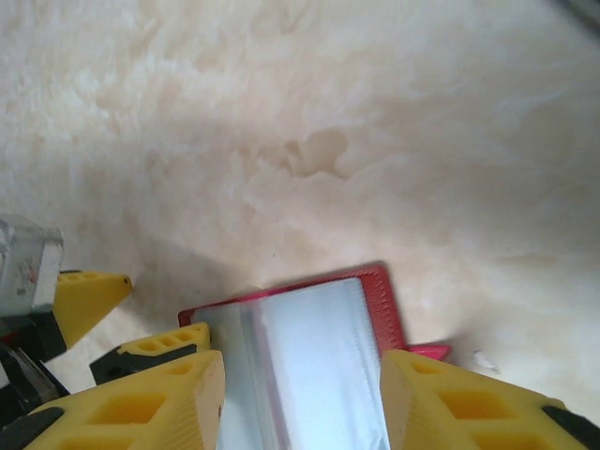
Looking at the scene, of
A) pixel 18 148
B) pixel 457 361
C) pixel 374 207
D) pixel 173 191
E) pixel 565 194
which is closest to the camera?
pixel 565 194

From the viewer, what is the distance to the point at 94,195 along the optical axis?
33.0cm

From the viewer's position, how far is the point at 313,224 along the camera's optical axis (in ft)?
0.672

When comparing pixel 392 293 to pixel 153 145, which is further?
pixel 153 145

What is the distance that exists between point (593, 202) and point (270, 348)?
17.3 centimetres

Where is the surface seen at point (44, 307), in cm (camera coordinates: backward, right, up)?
(-17.6, -12.3, -3.8)

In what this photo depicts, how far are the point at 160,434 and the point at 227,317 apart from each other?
0.185 meters

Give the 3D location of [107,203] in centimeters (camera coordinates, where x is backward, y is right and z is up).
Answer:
(-31.8, -16.7, 2.2)

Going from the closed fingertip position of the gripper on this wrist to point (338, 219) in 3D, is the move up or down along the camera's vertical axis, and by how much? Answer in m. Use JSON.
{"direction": "up", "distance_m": 0.040}

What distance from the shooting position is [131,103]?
0.980ft

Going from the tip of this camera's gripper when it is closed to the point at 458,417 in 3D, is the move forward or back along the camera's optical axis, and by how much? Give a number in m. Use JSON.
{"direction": "back", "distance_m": 0.021}

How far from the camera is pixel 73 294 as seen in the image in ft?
0.849

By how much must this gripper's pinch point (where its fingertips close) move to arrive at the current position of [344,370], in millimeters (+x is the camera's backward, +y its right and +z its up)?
(-98, 22, -38)

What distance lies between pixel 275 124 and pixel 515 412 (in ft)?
0.624

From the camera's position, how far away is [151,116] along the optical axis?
11.21 inches

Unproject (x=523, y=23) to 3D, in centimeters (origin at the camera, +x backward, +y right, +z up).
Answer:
(-15.0, 9.2, 8.4)

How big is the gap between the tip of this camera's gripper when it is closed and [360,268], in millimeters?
102

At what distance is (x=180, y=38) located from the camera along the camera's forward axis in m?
0.266

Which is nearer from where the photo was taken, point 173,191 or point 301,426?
point 301,426

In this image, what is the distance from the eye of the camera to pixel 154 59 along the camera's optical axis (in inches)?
11.13

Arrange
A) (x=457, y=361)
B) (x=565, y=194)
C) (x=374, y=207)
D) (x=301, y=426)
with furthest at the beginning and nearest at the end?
(x=301, y=426)
(x=374, y=207)
(x=457, y=361)
(x=565, y=194)

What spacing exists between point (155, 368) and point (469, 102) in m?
0.159

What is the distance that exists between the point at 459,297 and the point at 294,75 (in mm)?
148

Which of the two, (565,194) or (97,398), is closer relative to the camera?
(97,398)

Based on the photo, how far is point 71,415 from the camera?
2.46 inches

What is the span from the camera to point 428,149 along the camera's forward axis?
0.171 metres

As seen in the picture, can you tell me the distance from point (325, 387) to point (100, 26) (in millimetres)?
351
